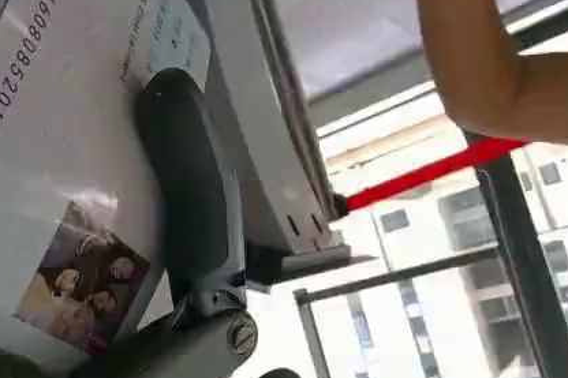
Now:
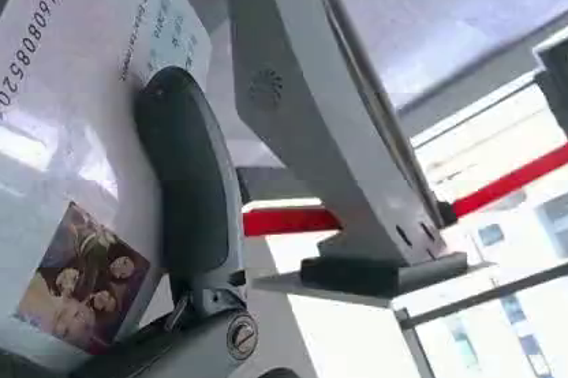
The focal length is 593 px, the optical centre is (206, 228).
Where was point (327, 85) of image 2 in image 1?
[241, 74]
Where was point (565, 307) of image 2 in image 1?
[451, 295]
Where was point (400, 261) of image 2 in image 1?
[287, 250]
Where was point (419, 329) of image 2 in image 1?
[315, 306]
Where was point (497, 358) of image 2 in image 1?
[387, 335]
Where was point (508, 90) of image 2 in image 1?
[424, 89]
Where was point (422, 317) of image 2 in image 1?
[323, 294]
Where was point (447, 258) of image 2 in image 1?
[331, 250]
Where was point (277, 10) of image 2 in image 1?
out of view
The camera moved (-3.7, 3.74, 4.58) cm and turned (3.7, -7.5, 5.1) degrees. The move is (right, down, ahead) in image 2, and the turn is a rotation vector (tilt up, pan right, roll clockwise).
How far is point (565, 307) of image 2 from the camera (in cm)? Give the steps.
Match in image 1: (451, 295)
Lens distortion: small
With the camera's turn undone = (451, 295) rotated by (-3.7, 7.5, -5.1) degrees = (558, 313)
Disparity in x = 558 − 565 = -7 px, too small to triangulate
Depth ≈ 331.6 cm
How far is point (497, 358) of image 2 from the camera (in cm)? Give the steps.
Match in image 1: (387, 335)
Lens distortion: small
With the camera's turn undone = (387, 335) rotated by (-3.7, 7.5, -5.1) degrees = (490, 360)
Disparity in x = 490 − 497 = -7 px, too small to triangulate
Depth ≈ 357.5 cm
